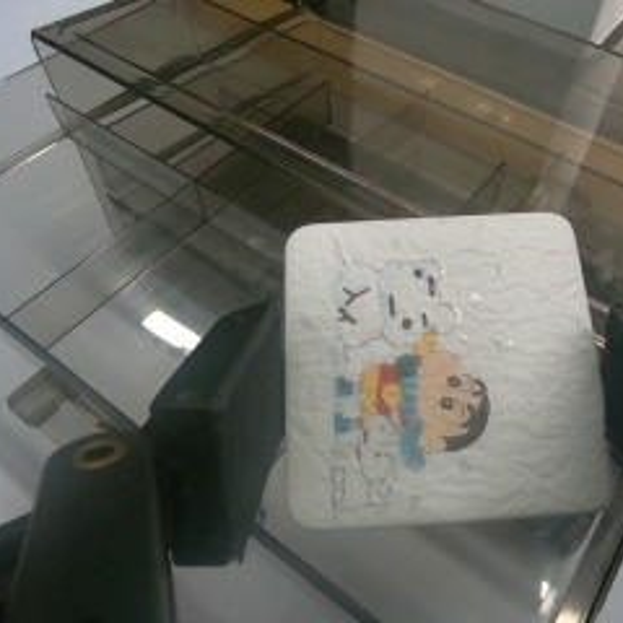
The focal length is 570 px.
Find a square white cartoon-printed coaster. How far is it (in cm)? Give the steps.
Pixel: (445, 403)
Edge pixels: (290, 378), (596, 361)
Size in the image = sqrt((596 - 290)**2 + (378 - 361)**2) = 306 px
Real size ~ 4.8 cm
Distance = focal length * real size / size in the image = 570 * 4.8 / 306 = 8.9 cm
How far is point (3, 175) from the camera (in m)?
0.192
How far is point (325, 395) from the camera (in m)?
0.087
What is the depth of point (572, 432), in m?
0.085
